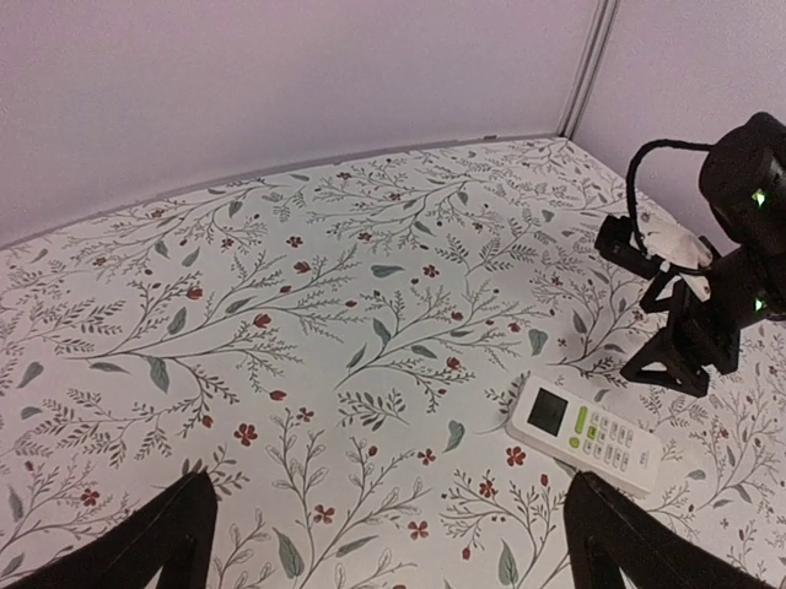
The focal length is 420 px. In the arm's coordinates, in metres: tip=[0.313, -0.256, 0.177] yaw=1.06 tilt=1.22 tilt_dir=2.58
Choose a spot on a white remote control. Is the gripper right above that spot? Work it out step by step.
White remote control: at (553, 420)
Spot straight below the gripper: (349, 574)
Error right in the image ≈ 0.149 m
Error up in the image ≈ 0.111 m
Image right, in the arm's axes = (cos(yaw), sin(yaw)) = (cos(1.06), sin(1.06)) = (0.489, 0.872)
Image up, in the arm's axes = (-sin(yaw), cos(yaw)) = (-0.872, 0.489)
Move = error right * image right + error up * image up = 0.149 * (0.489, 0.872) + 0.111 * (-0.872, 0.489) = (-0.024, 0.184) m
Goal = tip + move = (0.313, -0.256) + (-0.024, 0.184) = (0.289, -0.072) m
Length of the move = sqrt((-0.024)^2 + 0.184^2) = 0.186 m
Lined up (within 0.02 m)? 0.186 >= 0.02, so no
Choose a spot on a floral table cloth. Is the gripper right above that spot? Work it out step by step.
Floral table cloth: at (321, 338)
Spot straight below the gripper: (349, 574)
Error right in the image ≈ -0.034 m
Error up in the image ≈ 0.185 m
Image right, in the arm's axes = (cos(yaw), sin(yaw)) = (cos(1.06), sin(1.06)) = (0.489, 0.872)
Image up, in the arm's axes = (-sin(yaw), cos(yaw)) = (-0.872, 0.489)
Move = error right * image right + error up * image up = -0.034 * (0.489, 0.872) + 0.185 * (-0.872, 0.489) = (-0.178, 0.061) m
Goal = tip + move = (0.313, -0.256) + (-0.178, 0.061) = (0.135, -0.195) m
Length of the move = sqrt((-0.178)^2 + 0.061^2) = 0.188 m
Lined up (within 0.02 m)? 0.188 >= 0.02, so no
